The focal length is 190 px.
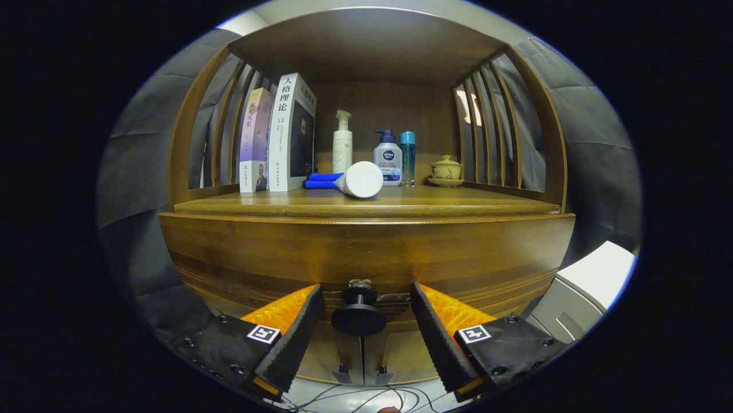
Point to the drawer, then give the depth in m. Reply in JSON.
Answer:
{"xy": [366, 258], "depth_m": 0.142}

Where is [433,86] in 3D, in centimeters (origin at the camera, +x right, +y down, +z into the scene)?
(19.2, -45.0, 42.6)

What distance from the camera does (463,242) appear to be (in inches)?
5.57

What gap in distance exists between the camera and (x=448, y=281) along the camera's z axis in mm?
150

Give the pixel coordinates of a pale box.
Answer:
(584, 287)

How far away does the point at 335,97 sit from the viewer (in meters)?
0.43

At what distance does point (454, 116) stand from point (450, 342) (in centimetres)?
59.5

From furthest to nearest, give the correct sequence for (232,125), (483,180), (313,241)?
(483,180) > (232,125) > (313,241)

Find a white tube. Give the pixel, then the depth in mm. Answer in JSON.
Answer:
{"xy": [361, 178], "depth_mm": 175}

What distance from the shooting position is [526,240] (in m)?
0.14

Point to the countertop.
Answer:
[436, 201]

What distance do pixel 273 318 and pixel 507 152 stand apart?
0.42 meters

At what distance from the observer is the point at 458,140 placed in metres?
0.45

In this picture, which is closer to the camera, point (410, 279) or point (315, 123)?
point (410, 279)

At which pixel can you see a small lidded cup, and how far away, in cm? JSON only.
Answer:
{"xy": [446, 171], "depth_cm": 38.1}

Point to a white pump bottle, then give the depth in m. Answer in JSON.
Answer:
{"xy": [342, 143], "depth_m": 0.369}

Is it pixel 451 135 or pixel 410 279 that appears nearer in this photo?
pixel 410 279

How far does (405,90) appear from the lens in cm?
43.2

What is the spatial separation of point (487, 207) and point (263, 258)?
0.20 metres

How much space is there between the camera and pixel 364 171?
0.17 m

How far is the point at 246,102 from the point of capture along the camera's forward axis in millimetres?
264

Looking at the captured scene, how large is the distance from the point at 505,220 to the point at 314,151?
47.0cm

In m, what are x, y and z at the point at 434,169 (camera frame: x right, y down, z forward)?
(0.143, -0.117, 0.402)
